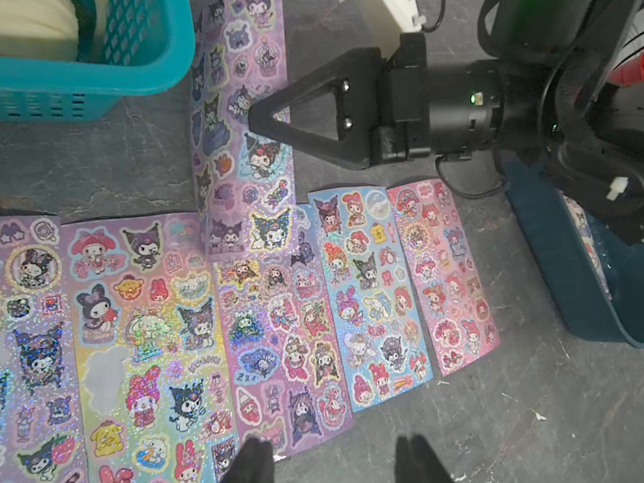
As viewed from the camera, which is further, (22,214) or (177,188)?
(177,188)

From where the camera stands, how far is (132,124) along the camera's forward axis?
0.293 meters

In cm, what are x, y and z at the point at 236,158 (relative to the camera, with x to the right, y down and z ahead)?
(-5.4, -5.0, 25.9)

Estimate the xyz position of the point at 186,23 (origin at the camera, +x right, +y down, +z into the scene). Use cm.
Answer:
(-7.1, -10.7, 21.2)

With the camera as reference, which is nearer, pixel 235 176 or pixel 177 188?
pixel 235 176

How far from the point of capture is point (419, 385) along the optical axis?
1.208 ft

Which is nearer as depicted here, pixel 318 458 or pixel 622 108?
pixel 622 108

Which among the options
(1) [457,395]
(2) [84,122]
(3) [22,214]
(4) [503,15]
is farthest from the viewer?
(1) [457,395]

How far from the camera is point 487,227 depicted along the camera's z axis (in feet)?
1.497

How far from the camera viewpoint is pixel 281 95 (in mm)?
249

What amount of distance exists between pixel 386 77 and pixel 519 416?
0.351 m

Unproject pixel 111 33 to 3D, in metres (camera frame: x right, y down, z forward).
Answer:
(-0.134, -0.124, 0.259)

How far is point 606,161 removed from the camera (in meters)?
0.217

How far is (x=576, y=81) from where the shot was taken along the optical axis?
222 millimetres

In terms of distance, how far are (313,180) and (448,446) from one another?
0.248 metres

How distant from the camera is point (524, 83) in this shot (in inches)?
9.67

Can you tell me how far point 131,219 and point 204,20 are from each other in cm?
13.8

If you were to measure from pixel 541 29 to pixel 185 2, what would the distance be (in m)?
0.191

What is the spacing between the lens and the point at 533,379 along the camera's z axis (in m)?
0.438

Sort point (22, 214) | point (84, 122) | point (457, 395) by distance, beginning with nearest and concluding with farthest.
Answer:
point (22, 214)
point (84, 122)
point (457, 395)

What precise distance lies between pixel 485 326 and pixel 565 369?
0.434ft

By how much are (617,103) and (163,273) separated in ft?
0.980

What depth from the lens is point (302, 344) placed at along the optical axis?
318 mm
